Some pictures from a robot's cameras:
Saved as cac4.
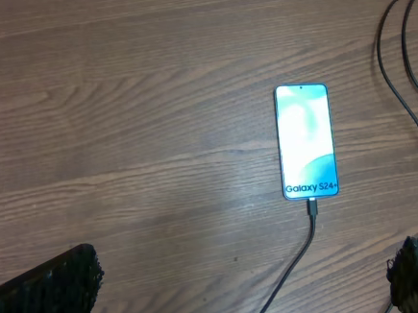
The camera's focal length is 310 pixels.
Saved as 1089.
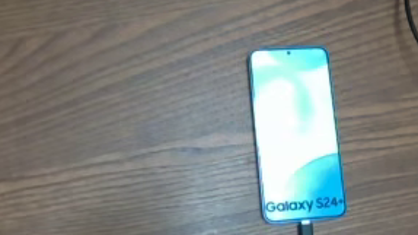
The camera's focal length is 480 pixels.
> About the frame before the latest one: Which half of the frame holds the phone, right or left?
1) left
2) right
2) right
